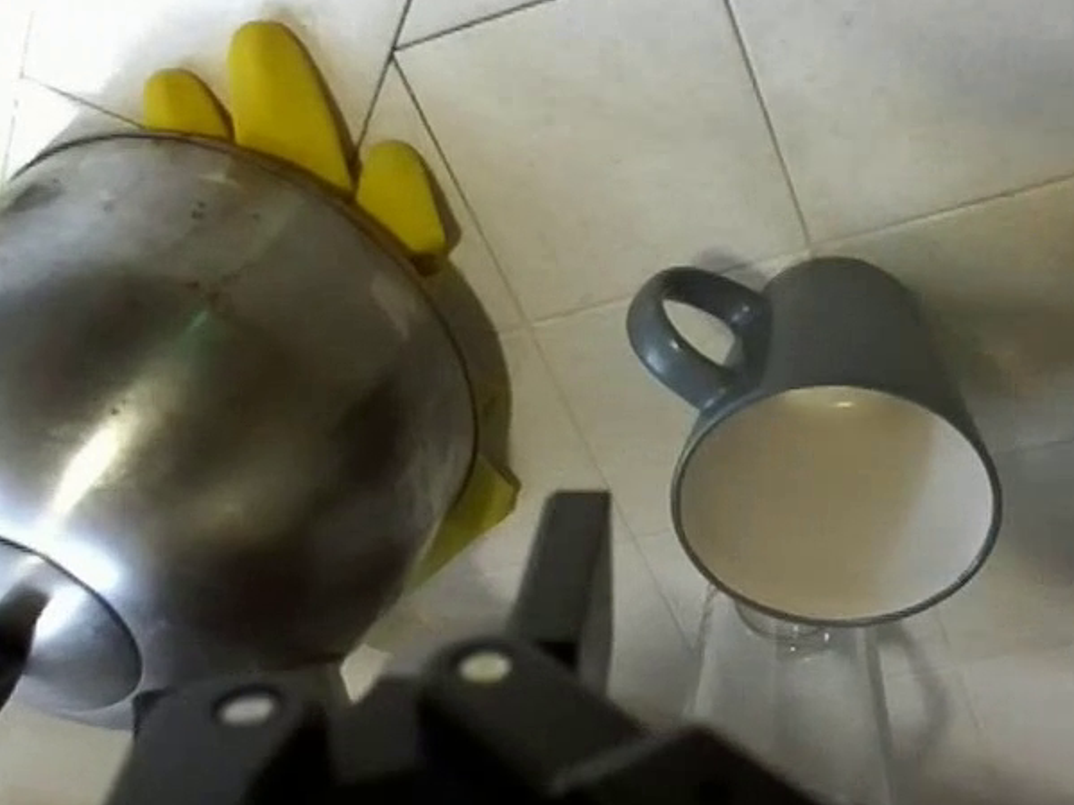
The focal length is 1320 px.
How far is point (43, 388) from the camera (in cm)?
37.0
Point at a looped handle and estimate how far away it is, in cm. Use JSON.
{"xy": [694, 287], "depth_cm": 41.5}
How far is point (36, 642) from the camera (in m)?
0.38
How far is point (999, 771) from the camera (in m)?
0.61
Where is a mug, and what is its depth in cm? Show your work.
Pixel: (838, 490)
Endpoints: (781, 275), (864, 620)
Apparent size = sqrt((864 - 781)^2 + (620 - 275)^2) = 355 px
True size ≈ 11.7 cm
Distance = focal length * true size / apparent size = 1320 * 11.7 / 355 = 43.5 cm
